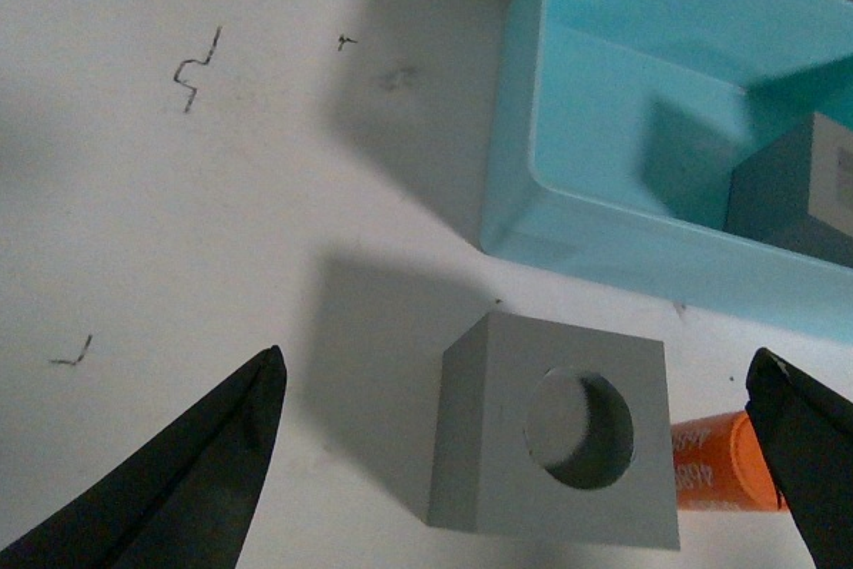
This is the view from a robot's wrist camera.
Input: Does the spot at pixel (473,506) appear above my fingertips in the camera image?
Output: no
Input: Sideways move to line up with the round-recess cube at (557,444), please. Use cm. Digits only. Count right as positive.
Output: +3.6
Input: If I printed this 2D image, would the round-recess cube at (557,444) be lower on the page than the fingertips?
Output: yes
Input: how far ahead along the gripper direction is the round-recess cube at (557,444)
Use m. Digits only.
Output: 0.089
